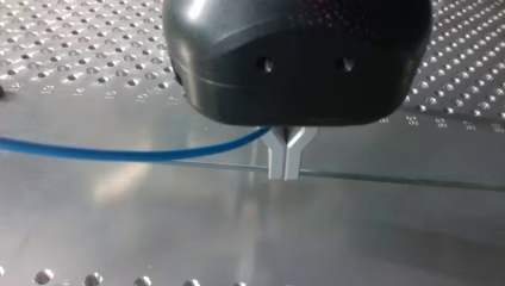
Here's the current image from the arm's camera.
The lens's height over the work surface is 148 mm.
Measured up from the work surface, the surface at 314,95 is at 98 mm.
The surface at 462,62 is 0 mm above the work surface.
